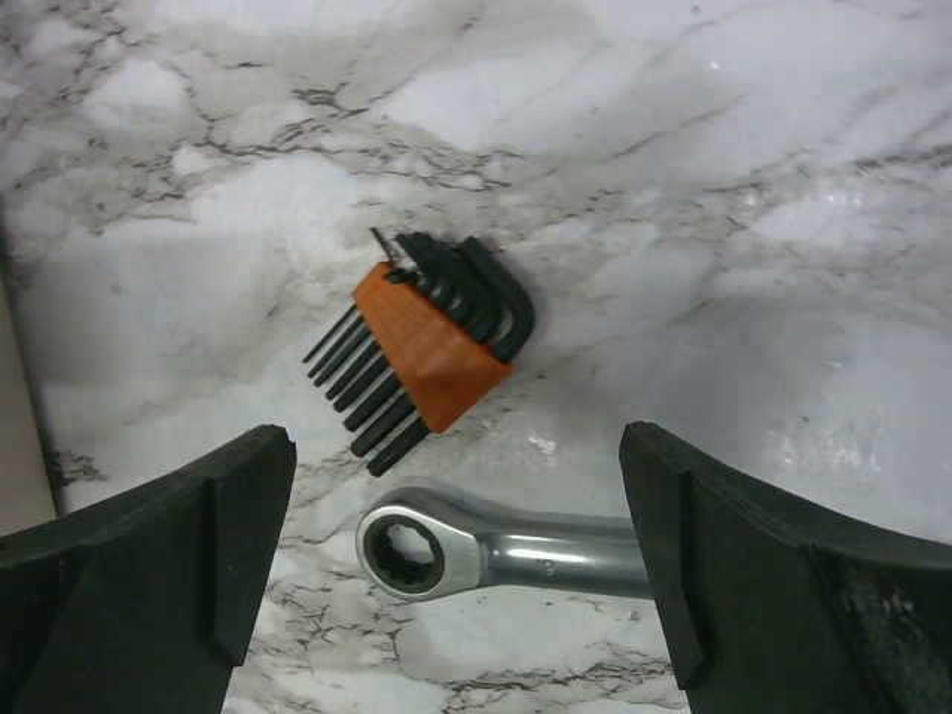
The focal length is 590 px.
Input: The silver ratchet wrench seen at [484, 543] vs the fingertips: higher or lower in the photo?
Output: In the photo, the silver ratchet wrench seen at [484, 543] appears lower than the fingertips.
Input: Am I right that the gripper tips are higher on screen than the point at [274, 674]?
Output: Yes.
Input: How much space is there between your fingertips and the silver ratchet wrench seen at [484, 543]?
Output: Close to 2.0 in.
